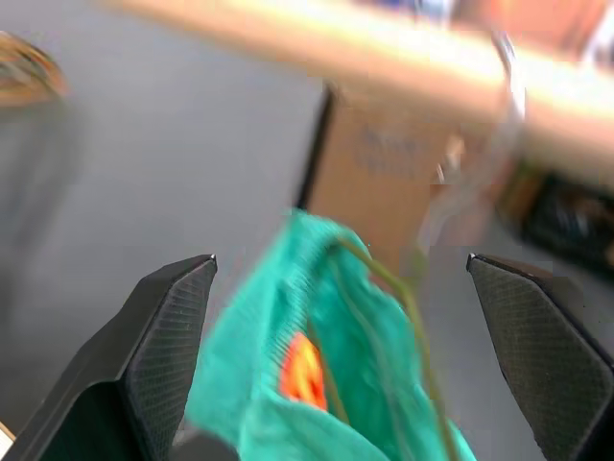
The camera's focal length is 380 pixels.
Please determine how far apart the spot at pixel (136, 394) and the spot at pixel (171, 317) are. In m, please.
~0.017 m

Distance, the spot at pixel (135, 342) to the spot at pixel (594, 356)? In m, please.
~0.077 m

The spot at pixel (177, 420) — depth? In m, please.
~0.079 m

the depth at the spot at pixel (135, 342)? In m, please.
~0.065 m

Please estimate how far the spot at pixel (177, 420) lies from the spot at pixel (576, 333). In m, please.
~0.079 m

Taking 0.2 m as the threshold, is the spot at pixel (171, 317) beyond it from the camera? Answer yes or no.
no

